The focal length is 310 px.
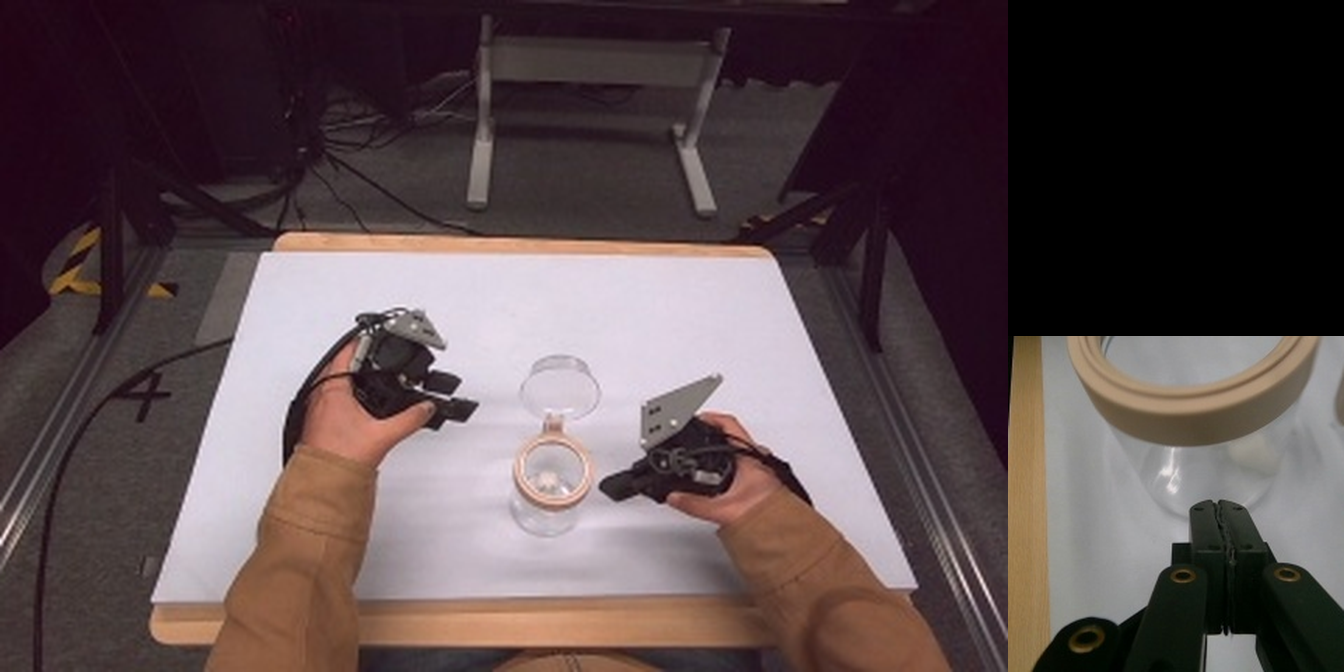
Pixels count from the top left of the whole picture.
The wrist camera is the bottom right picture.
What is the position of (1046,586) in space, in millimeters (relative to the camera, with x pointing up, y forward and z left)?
(-45, 169, 70)

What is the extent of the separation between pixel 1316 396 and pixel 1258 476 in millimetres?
67

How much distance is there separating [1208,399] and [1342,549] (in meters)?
0.114

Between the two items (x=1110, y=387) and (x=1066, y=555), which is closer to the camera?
(x=1110, y=387)

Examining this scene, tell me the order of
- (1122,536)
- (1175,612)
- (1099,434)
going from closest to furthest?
(1175,612) → (1122,536) → (1099,434)

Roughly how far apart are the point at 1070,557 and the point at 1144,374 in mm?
133

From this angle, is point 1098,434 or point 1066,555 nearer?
point 1066,555

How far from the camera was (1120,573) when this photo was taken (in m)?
0.162

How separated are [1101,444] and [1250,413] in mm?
133

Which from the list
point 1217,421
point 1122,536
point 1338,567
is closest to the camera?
point 1217,421

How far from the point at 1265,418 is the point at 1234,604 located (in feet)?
0.169

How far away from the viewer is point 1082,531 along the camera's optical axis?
6.90 inches

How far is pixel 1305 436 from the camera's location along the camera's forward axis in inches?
6.87

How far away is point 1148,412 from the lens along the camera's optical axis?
0.081m

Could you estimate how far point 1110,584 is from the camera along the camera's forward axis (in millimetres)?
161

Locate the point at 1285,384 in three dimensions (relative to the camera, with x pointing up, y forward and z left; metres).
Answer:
(0.032, 0.080, -0.029)

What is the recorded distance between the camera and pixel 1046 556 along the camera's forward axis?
0.175 meters

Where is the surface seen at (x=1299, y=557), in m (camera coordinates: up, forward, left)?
(-0.027, 0.150, -0.062)

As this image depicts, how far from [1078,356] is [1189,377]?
0.128 meters

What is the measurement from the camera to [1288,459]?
17.1 cm

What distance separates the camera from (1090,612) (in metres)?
0.158

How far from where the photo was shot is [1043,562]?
174 millimetres
